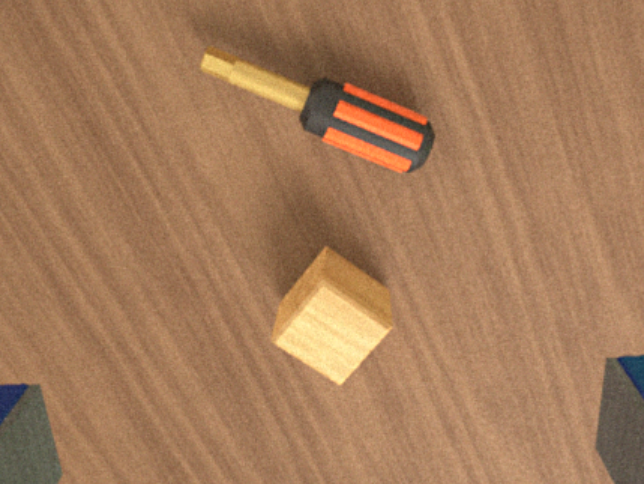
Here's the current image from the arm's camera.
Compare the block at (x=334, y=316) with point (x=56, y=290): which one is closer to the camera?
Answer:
The block at (x=334, y=316).
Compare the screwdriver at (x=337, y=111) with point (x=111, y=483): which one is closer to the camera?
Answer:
The screwdriver at (x=337, y=111).
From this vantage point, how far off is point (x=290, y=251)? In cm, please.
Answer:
Approximately 25.1 centimetres.
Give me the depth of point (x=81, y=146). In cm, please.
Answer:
Approximately 23.9 centimetres.
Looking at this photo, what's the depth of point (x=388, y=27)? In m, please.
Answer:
Approximately 0.216 metres.
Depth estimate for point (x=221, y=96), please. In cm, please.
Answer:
Approximately 22.9 centimetres.
